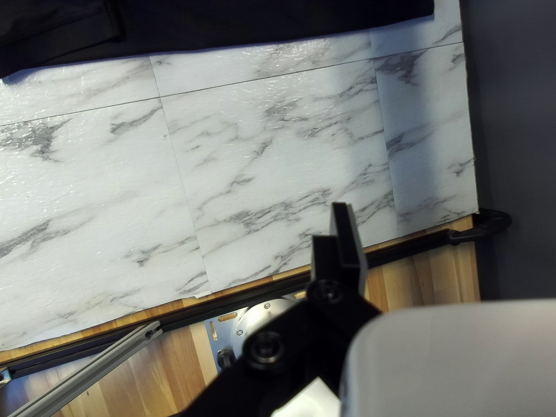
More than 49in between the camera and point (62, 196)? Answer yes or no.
No
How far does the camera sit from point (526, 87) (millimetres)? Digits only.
574
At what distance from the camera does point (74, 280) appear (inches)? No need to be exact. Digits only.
21
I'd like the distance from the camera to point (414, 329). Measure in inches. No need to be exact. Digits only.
3
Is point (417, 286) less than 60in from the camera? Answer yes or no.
Yes
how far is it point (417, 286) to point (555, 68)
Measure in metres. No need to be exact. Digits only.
0.38
